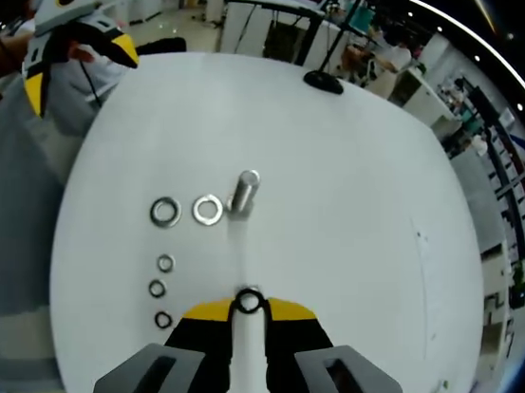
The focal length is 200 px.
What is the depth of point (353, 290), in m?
0.212
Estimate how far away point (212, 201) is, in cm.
22.7
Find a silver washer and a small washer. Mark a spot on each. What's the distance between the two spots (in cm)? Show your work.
Silver washer: pixel (164, 260), depth ≈ 19.2 cm
Small washer: pixel (209, 198), depth ≈ 22.7 cm
Gap in the image plane ≈ 7.7 cm
Depth gap = 22.7 − 19.2 = 3.5 cm
Total distance = √(gap in the image plane² + depth gap²) = √(7.7² + 3.5²) = 8.5 cm
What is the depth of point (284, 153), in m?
0.278
